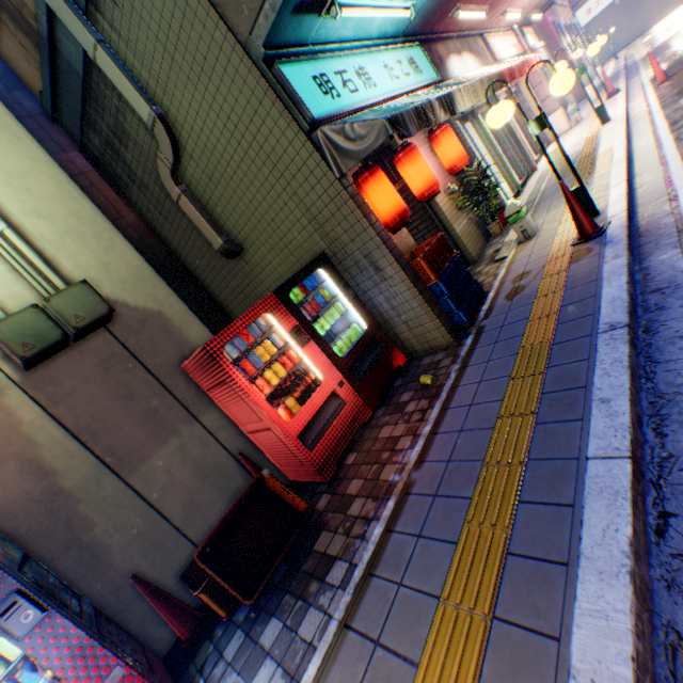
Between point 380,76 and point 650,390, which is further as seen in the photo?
point 380,76

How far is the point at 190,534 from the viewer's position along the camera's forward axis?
3.75 m

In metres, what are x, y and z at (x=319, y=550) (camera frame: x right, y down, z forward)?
(-0.20, 1.92, 3.15)

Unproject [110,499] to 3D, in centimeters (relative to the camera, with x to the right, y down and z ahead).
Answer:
(-232, 159, 343)

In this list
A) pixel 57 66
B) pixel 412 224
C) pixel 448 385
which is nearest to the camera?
pixel 448 385

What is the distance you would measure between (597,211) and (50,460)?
741 cm

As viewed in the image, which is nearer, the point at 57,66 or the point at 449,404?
the point at 449,404

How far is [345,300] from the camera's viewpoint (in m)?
4.92

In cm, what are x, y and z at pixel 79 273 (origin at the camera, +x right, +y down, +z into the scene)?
(-292, -76, 381)

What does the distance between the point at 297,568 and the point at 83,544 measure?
2.03 m

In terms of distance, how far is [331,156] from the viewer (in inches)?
163

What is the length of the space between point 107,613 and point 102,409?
189 centimetres

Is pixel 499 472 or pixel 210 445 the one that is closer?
pixel 499 472

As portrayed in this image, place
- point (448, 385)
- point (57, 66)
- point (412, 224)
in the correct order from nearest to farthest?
point (448, 385) → point (57, 66) → point (412, 224)

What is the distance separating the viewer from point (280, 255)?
5535 millimetres

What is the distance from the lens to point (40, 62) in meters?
5.78

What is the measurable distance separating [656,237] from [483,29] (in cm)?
959

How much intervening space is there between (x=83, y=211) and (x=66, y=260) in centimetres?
68

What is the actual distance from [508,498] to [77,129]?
8.75 metres

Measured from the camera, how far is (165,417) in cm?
393

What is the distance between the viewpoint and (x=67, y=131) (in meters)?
6.49

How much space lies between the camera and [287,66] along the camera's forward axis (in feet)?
13.1

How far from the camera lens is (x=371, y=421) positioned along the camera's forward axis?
14.8 ft
